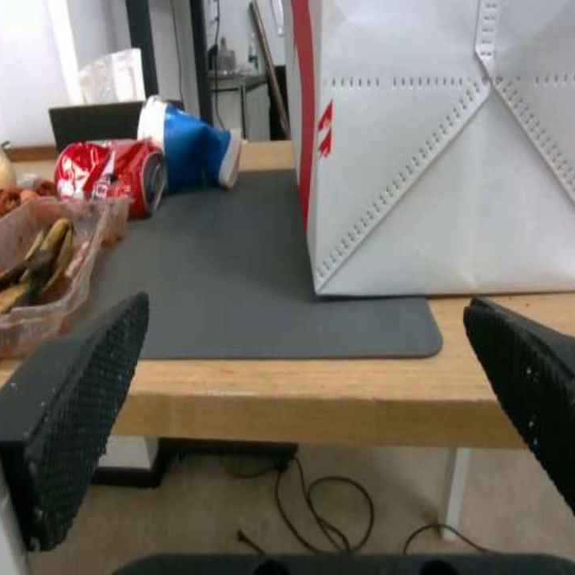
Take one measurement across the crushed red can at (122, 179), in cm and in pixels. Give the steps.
True span ≈ 13.0 cm
Edge pixels: (54, 179), (166, 179)
Apparent span = 166 − 54 = 112 px
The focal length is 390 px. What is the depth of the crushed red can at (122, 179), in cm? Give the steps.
Distance from the camera = focal length × true span / apparent span = 390 × 13.0 / 112 = 45.3 cm
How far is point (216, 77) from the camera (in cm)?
178.5
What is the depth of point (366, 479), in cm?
111.9
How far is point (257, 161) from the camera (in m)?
0.629
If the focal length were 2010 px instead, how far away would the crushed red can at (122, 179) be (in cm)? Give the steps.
Distance from the camera = focal length × true span / apparent span = 2010 × 13.0 / 112 = 233.3 cm
